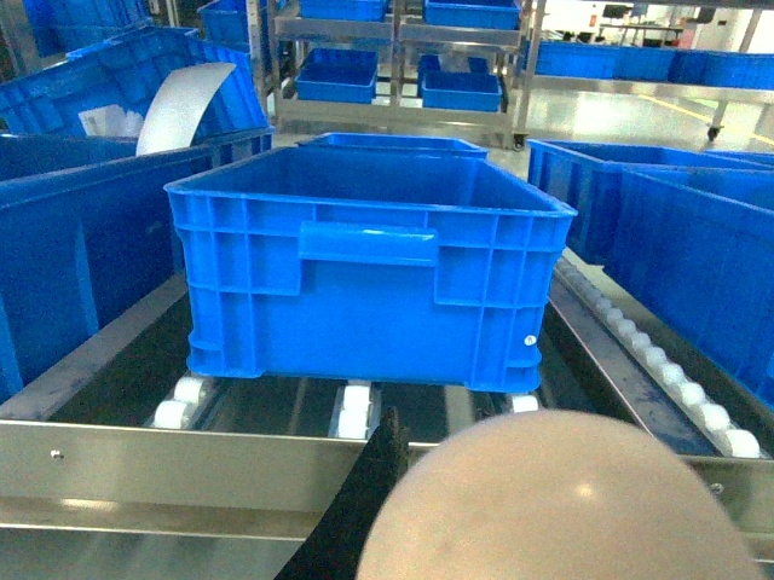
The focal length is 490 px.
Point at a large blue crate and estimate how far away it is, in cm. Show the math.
Location: (351, 265)
Edges: (185, 256), (551, 277)
Size in the image = √((551 − 185)² + (277 − 256)²) = 367 px
Actual size ≈ 29.1 cm
Distance = focal length × actual size ÷ size in the image = 490 × 29.1 ÷ 367 = 38.9 cm
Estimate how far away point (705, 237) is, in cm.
54.3
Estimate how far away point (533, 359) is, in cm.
41.8
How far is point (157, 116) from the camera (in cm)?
70.8
